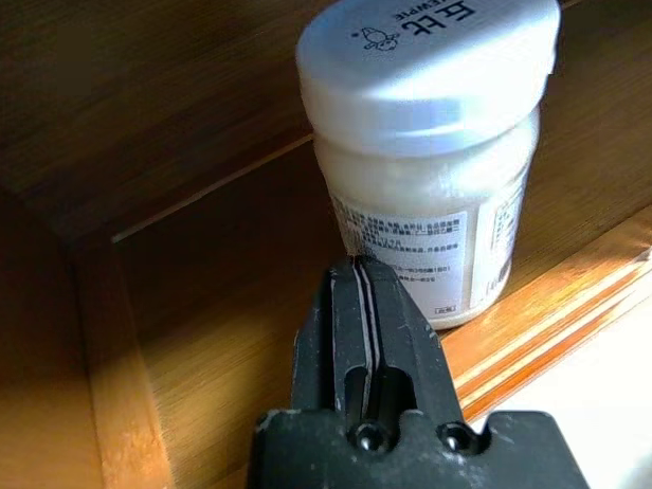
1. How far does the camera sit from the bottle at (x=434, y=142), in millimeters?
82
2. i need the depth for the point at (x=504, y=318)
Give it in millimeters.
140
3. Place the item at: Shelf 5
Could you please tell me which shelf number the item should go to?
Shelf 5
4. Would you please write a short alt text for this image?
A closed black gripper in front of a pale jar on a wooden surface.
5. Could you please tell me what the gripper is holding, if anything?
Nothing; its jaws look closed.
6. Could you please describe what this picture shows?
A dark gripper points towards a white-lidded jar with a printed label, which stands on a brown wooden surface with raised edges.
